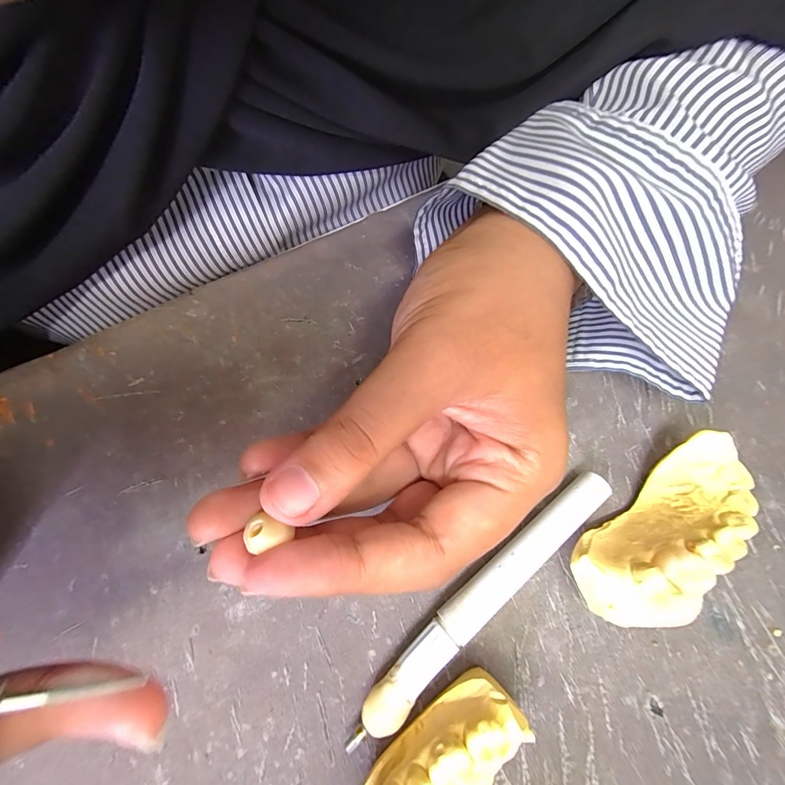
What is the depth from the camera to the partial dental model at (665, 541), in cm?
12.5
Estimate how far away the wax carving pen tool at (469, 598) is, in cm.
12.7
